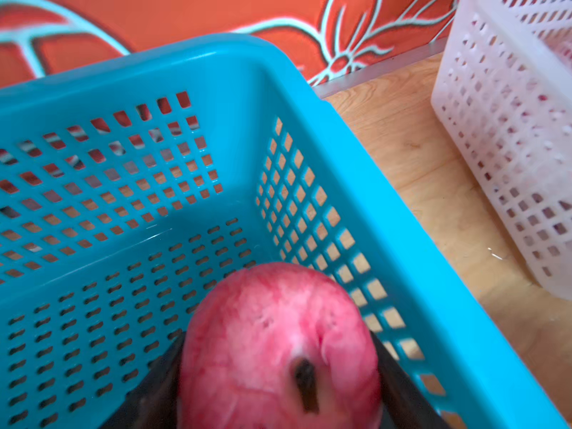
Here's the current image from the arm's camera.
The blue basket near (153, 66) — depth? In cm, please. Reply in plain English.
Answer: The blue basket near (153, 66) is at a depth of 10.8 centimetres.
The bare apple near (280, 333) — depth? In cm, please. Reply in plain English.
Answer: The bare apple near (280, 333) is at a depth of 6.5 centimetres.
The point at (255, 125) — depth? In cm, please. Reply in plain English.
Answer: The point at (255, 125) is at a depth of 14.7 centimetres.
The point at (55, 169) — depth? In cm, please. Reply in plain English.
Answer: The point at (55, 169) is at a depth of 12.1 centimetres.
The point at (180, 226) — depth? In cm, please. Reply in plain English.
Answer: The point at (180, 226) is at a depth of 18.1 centimetres.
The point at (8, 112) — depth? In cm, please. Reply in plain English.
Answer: The point at (8, 112) is at a depth of 9.4 centimetres.
